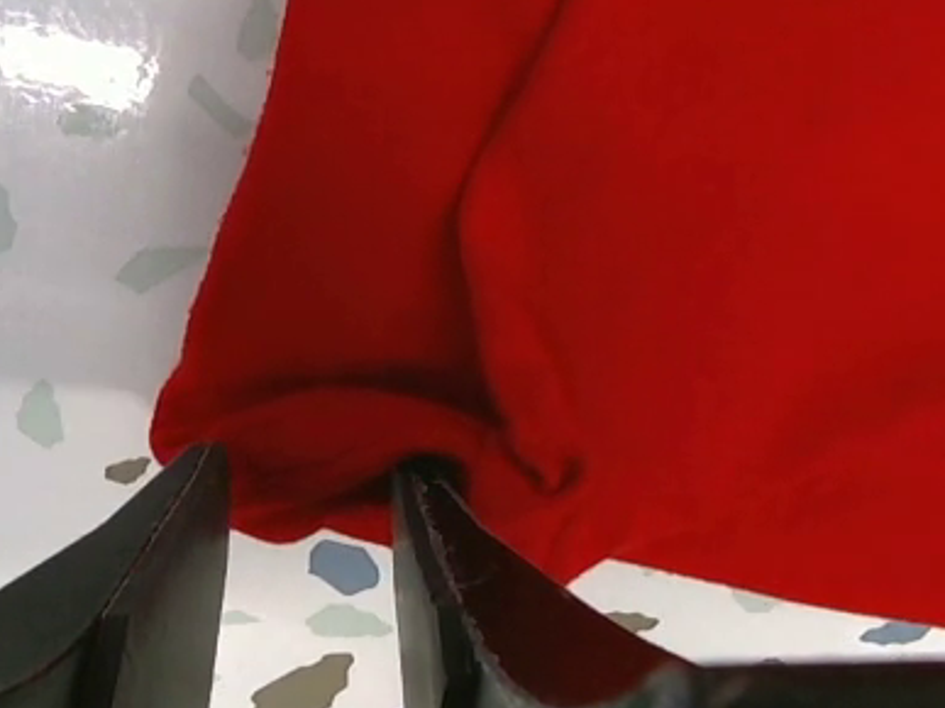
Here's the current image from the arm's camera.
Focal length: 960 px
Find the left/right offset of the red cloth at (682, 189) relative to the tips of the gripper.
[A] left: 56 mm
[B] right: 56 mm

B

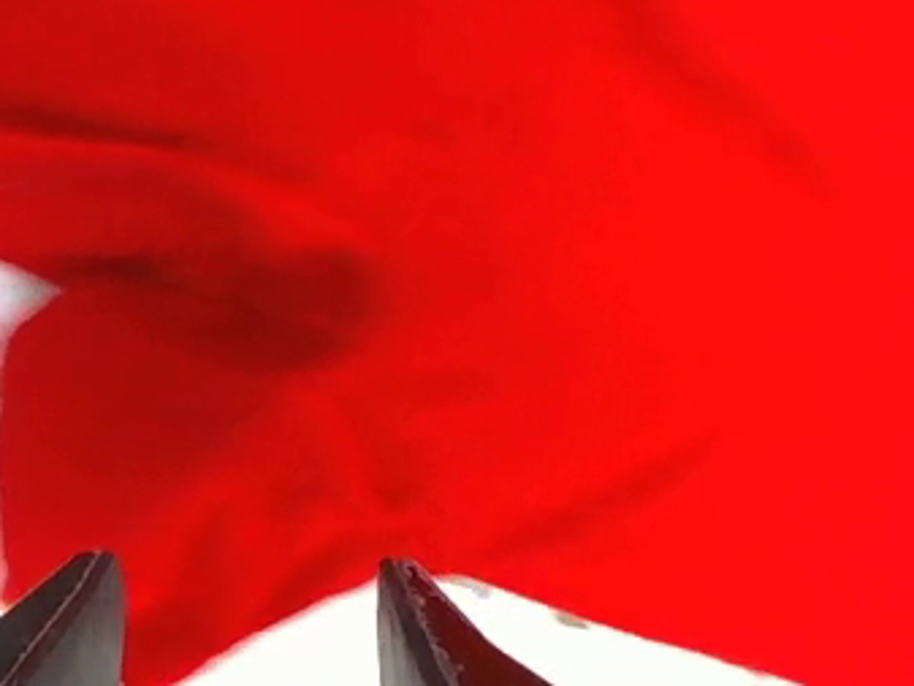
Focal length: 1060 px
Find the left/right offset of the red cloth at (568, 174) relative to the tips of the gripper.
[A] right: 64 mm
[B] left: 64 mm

A

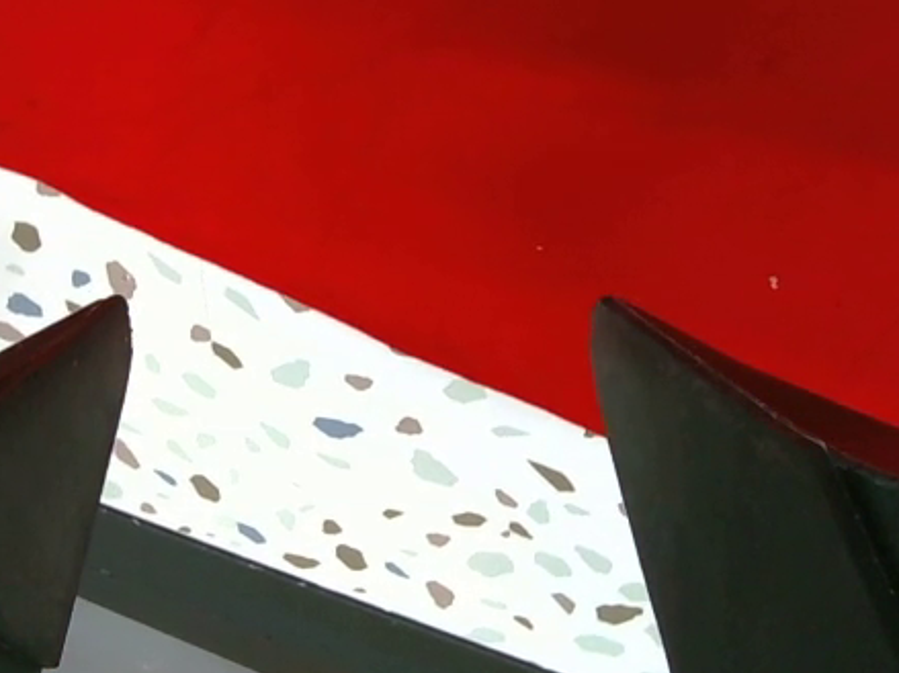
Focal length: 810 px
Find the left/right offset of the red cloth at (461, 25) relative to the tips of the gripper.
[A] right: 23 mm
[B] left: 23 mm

A

